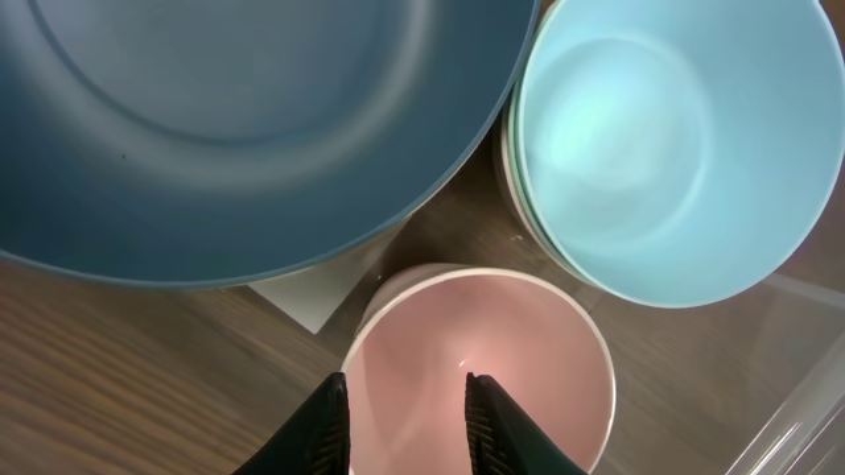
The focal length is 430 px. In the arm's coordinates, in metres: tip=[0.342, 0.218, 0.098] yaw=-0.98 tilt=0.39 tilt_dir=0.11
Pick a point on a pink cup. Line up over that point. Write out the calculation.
Pink cup: pixel (458, 318)
Spot straight below the gripper: (376, 292)
Error right in the picture ≈ 0.032 m
Error up in the picture ≈ -0.007 m
Picture right, in the arm's axes = (cos(yaw), sin(yaw)) = (cos(-0.98), sin(-0.98)) = (0.557, -0.830)
Picture up, in the arm's axes = (-sin(yaw), cos(yaw)) = (0.830, 0.557)
Move = error right × picture right + error up × picture up = 0.032 × (0.557, -0.830) + (-0.007) × (0.830, 0.557) = (0.012, -0.030) m
Goal = tip + move = (0.342, 0.218) + (0.012, -0.030) = (0.354, 0.188) m
Distance to move = √(0.012² + (-0.030)²) = 0.032 m
Lined up before moving (within 0.02 m)? 0.032 ≥ 0.02, so no
